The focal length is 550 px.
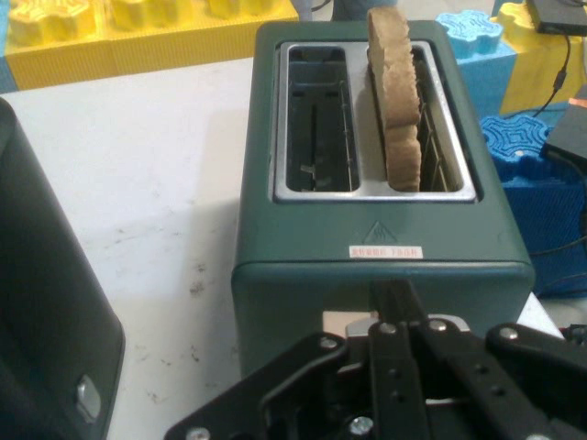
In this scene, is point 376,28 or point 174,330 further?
point 174,330

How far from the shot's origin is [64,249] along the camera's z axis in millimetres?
291

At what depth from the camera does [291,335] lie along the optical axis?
0.820 ft

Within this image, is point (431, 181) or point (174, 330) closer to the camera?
point (431, 181)

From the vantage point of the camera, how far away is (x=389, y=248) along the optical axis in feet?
0.749

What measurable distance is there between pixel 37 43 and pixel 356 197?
717 mm

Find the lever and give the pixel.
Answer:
(449, 324)

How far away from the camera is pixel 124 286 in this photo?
409 millimetres

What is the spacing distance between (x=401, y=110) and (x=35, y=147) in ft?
1.317

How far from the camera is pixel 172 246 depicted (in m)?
0.435

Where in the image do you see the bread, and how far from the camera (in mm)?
[395,91], 236 mm

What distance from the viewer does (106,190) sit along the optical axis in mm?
479

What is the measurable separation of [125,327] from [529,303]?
28.5 centimetres

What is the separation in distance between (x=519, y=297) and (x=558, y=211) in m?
0.722

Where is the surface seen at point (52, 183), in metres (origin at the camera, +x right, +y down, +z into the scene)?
(-0.209, -0.031, 0.484)

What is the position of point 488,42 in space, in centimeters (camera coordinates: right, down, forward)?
(37.8, -34.5, 109.0)

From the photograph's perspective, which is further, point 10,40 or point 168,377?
point 10,40

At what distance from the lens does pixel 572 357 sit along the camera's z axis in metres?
0.129

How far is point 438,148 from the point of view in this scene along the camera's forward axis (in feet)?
0.956

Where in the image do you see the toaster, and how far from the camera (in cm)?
(385,220), 23.9 cm
